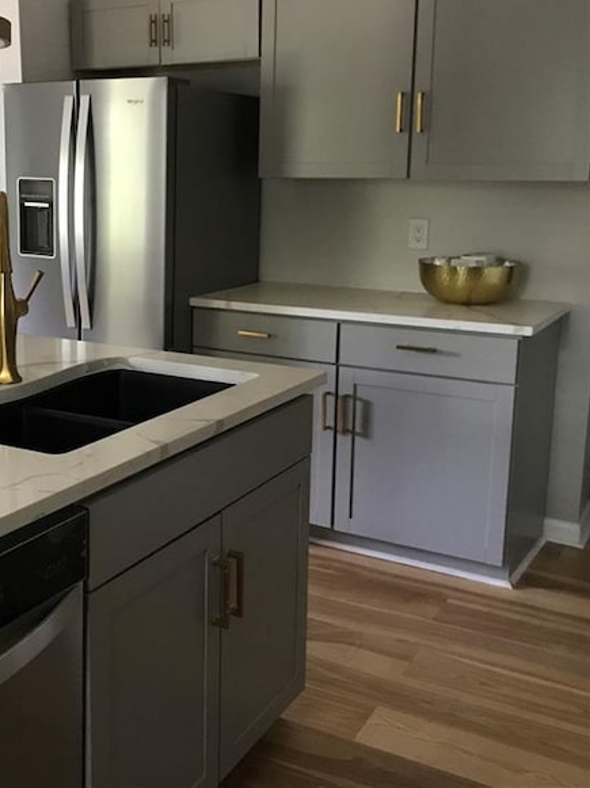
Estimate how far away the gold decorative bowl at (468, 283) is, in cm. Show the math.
Edges: (419, 280), (518, 277)
True span ≈ 34.4 cm
Apparent span = sqrt((518 - 419)^2 + (280 - 277)^2) = 99 px
Focal length ≈ 950 px
Depth = focal length * true span / apparent span = 950 * 34.4 / 99 = 330.1 cm
